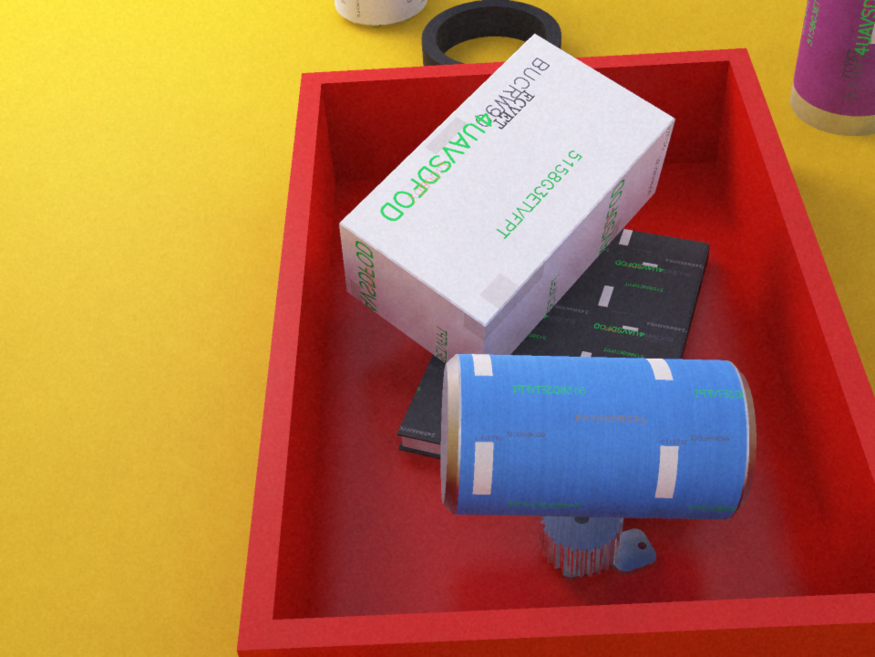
### distance camera the can seen at (x=596, y=437)
(in mm) No need to be exact.
Looking through the camera, the can seen at (x=596, y=437) is about 473mm away.

### Depth of the gear seen at (x=581, y=543) from the viewer? (in mm) No need to be exact.
The distance between the camera and the gear seen at (x=581, y=543) comes out to 527mm.

### please estimate depth for the box seen at (x=505, y=204)
(in mm) No need to be exact.
The range from the camera to the box seen at (x=505, y=204) is 584mm.

